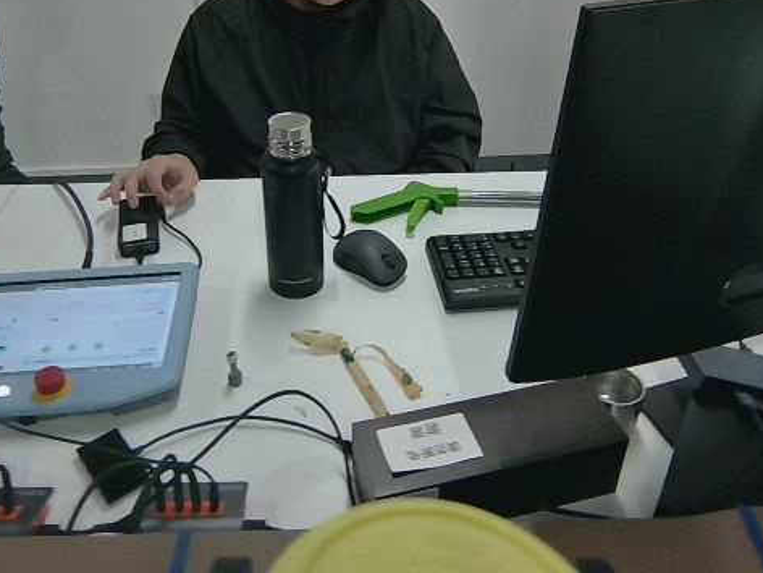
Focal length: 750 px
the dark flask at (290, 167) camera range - 32 inches
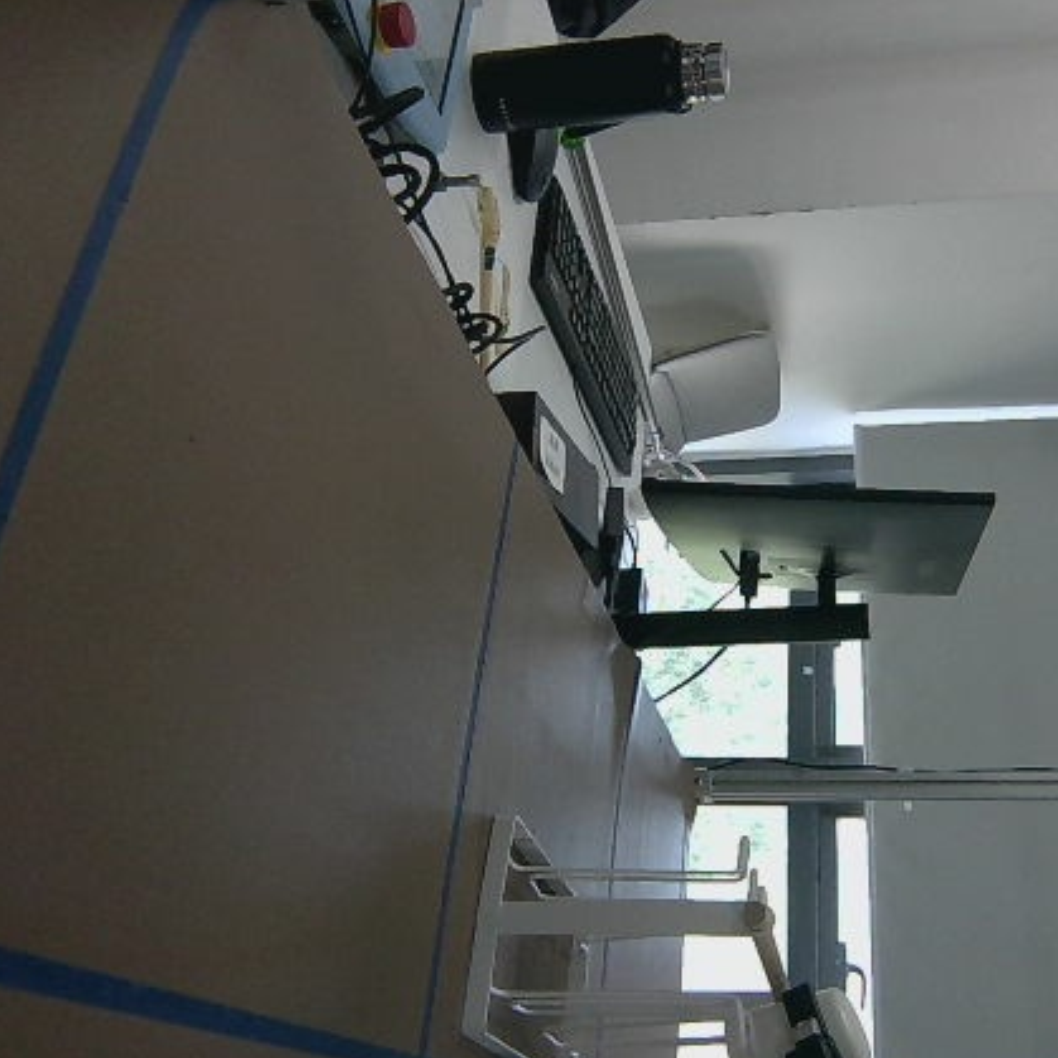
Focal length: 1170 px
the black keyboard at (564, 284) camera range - 50 inches
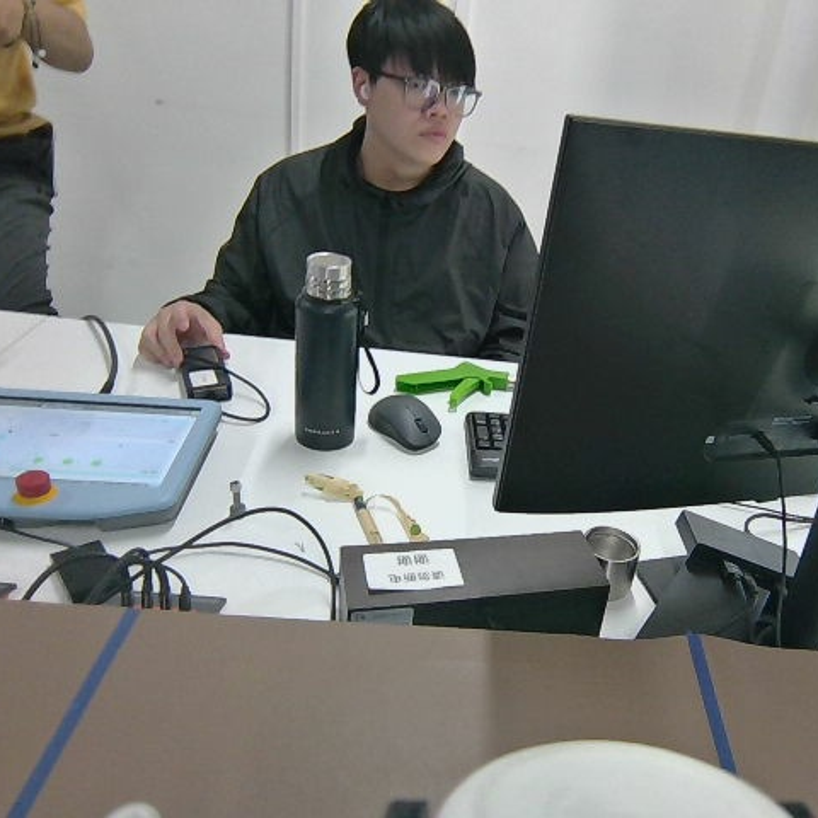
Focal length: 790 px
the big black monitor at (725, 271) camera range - 23 inches
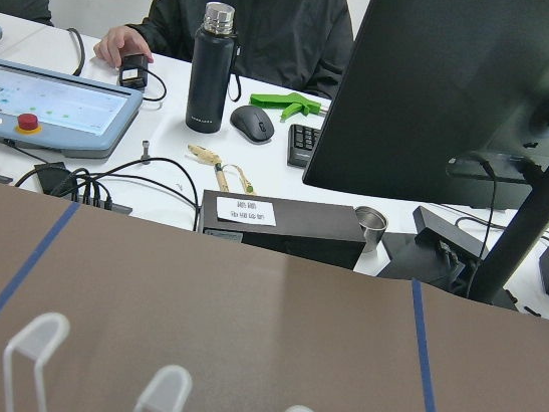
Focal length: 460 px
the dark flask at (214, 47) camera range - 31 inches
